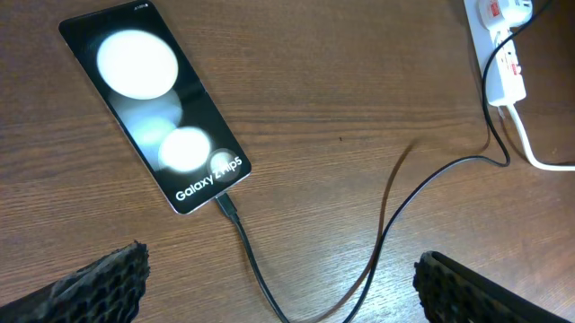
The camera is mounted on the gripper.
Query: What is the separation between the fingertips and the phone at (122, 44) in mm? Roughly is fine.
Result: 216 millimetres
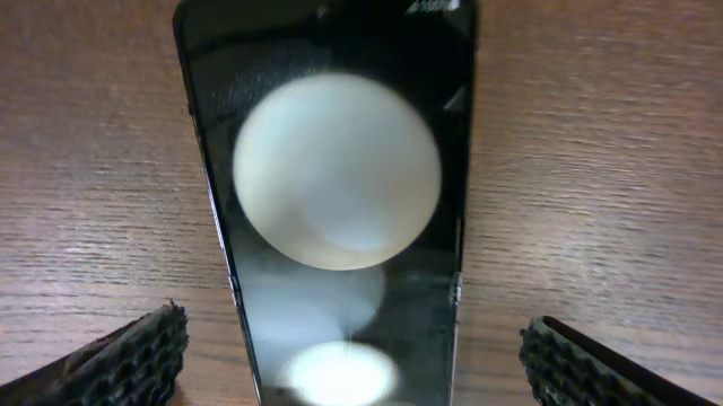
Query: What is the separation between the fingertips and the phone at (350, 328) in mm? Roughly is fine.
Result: 30 millimetres
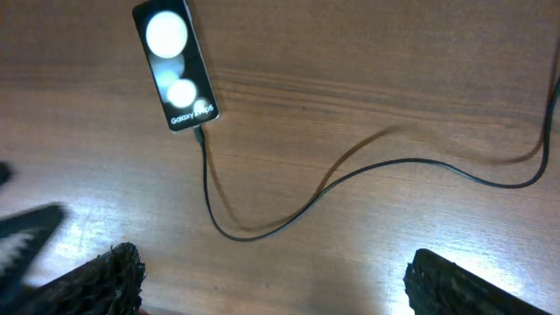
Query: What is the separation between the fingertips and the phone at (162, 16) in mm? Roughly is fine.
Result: 359 millimetres
